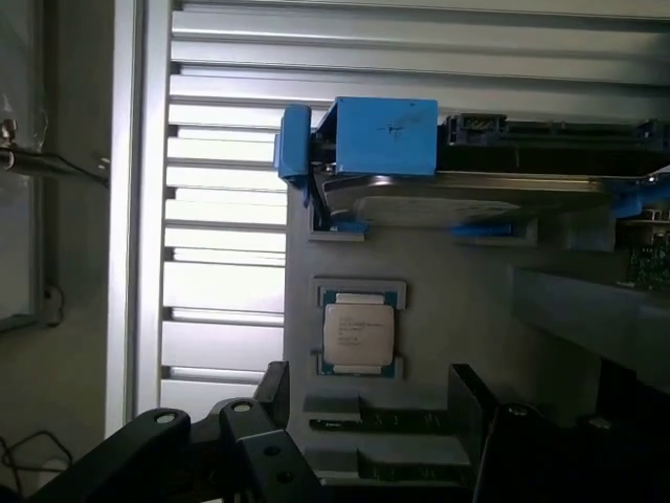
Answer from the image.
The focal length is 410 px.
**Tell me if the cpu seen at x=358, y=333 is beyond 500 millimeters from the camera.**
No.

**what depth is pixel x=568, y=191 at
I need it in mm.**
115 millimeters.

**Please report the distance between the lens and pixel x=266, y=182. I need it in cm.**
27 centimeters.

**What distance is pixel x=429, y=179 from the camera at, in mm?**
112 millimeters.

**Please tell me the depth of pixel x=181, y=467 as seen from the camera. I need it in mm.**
91 millimeters.

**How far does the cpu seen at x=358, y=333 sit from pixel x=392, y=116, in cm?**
17 centimeters.

